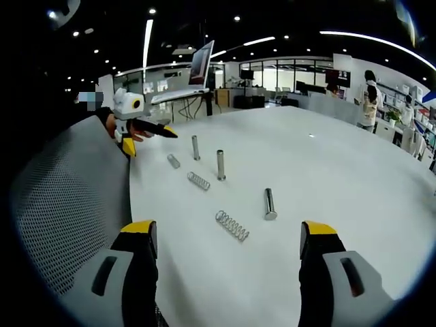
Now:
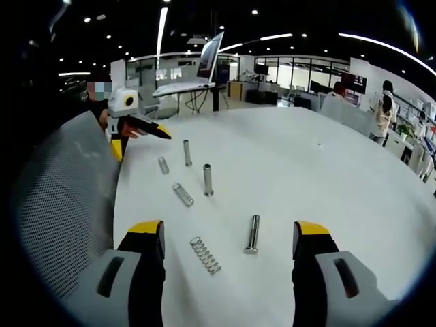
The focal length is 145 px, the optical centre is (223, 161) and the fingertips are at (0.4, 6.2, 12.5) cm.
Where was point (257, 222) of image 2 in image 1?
[270, 193]
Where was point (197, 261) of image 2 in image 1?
[224, 232]
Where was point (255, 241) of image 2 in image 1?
[272, 206]
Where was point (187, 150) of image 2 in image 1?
[196, 145]
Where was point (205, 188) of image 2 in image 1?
[218, 173]
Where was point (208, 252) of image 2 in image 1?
[234, 221]
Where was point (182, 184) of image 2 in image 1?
[196, 173]
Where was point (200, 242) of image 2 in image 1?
[225, 215]
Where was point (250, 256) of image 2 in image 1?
[270, 222]
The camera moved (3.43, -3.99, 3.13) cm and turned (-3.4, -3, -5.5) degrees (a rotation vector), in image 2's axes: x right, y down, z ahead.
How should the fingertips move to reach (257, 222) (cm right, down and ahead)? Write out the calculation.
Same point in image 1: (270, 193)
Lens distortion: too large to triangulate
Depth by eye ≈ 19.1 cm
Right of the camera ≈ 4.9 cm
Down from the camera ≈ 8.9 cm
Offset = (right, down, depth) - fingertips = (4.9, 8.9, 19.1) - (0.4, 6.2, 12.5) = (4.5, 2.7, 6.6) cm
Would closing now pinch that exact spot? no
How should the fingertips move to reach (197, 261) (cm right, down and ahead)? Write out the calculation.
Same point in image 1: (224, 232)
Lens distortion: too large to triangulate
Depth by eye ≈ 14.6 cm
Right of the camera ≈ -3.2 cm
Down from the camera ≈ 12.4 cm
Offset = (right, down, depth) - fingertips = (-3.2, 12.4, 14.6) - (0.4, 6.2, 12.5) = (-3.6, 6.2, 2.1) cm
Would closing now pinch that exact spot? no
